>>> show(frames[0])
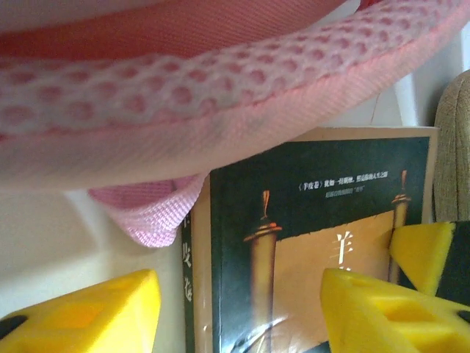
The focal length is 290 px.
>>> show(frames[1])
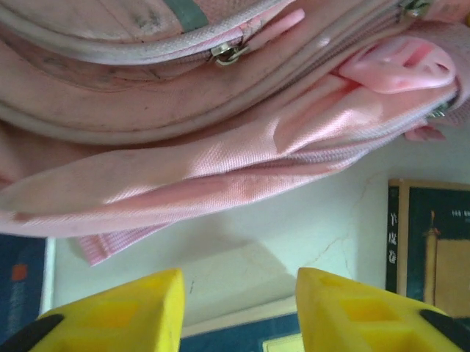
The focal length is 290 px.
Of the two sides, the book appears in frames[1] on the right.
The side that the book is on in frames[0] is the right.
